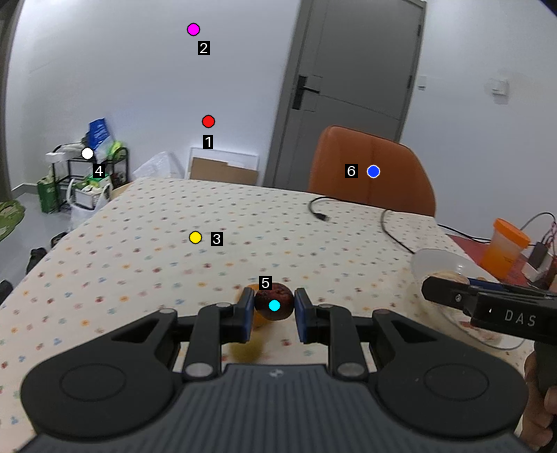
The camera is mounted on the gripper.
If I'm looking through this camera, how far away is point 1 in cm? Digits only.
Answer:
153.6
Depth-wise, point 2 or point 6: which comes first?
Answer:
point 6
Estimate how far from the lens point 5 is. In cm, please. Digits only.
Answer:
14.2
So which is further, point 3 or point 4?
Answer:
point 4
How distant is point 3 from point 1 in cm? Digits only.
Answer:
144.9
